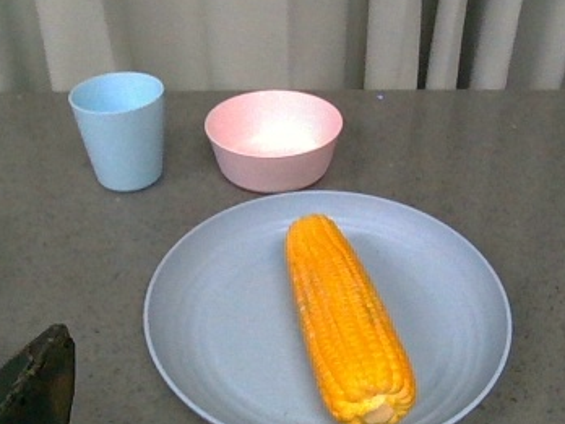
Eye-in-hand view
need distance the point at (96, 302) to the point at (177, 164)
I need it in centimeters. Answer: 17.9 centimetres
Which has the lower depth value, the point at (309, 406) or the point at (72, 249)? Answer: the point at (309, 406)
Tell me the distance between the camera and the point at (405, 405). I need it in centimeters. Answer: 33.5 centimetres
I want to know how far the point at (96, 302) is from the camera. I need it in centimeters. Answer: 43.4 centimetres
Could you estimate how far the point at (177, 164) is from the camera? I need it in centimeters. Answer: 57.7 centimetres
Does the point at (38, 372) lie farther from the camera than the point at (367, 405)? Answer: no
